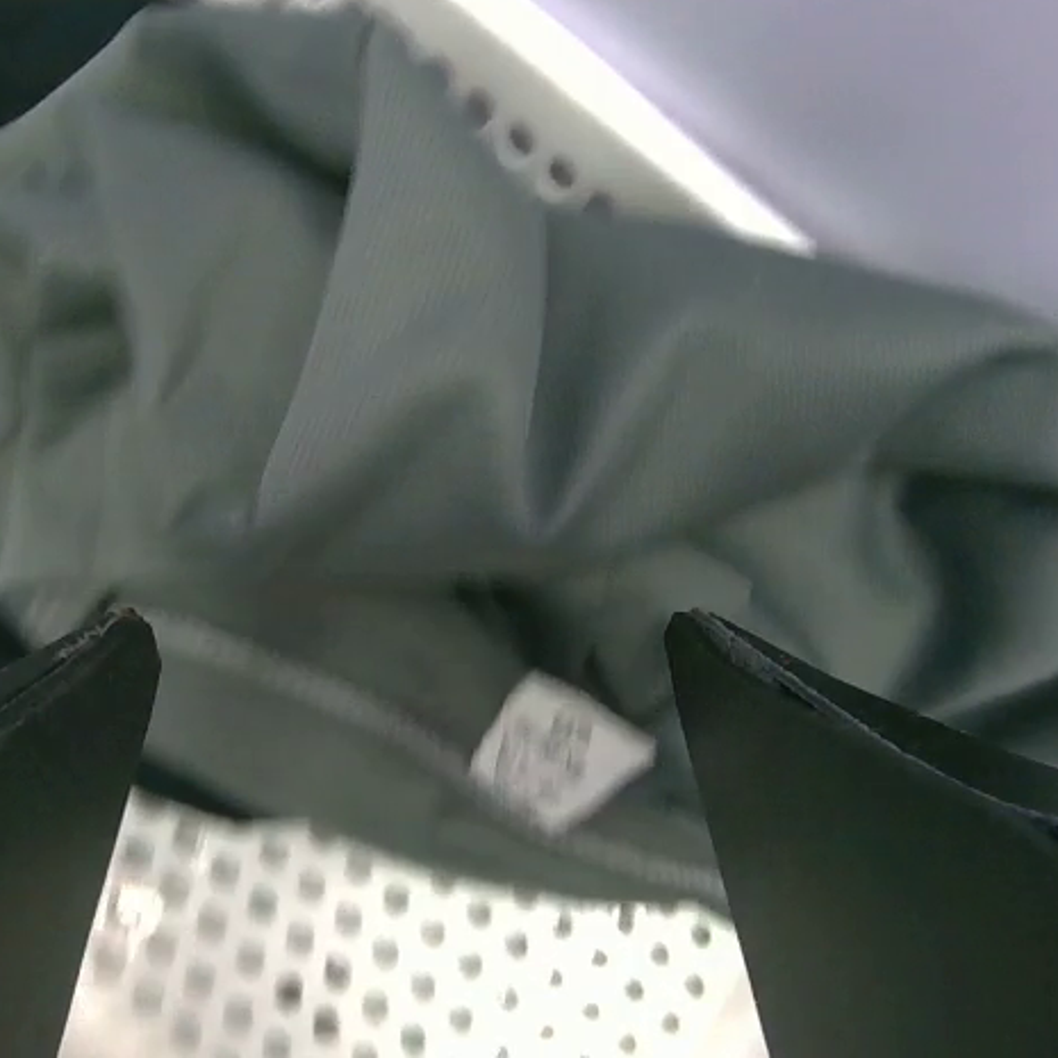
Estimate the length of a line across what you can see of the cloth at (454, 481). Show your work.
True size ≈ 13.2 cm
Opposite edges: (305, 815), (574, 215)
Apparent size = √((574 - 305)² + (815 - 215)²) = 658 px
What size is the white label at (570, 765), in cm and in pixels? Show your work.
True size ≈ 2.5 cm
Opposite edges: (496, 717), (612, 793)
Apparent size = √((612 - 496)² + (793 - 717)²) = 139 px
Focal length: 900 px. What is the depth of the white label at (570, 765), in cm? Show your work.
Depth = focal length · true size / apparent size = 900 · 2.5 / 139 = 16.2 cm
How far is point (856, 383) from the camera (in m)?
0.136
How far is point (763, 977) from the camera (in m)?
0.113
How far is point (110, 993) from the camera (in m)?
0.202
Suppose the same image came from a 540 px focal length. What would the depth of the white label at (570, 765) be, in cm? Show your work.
Depth = focal length · true size / apparent size = 540 · 2.5 / 139 = 9.7 cm
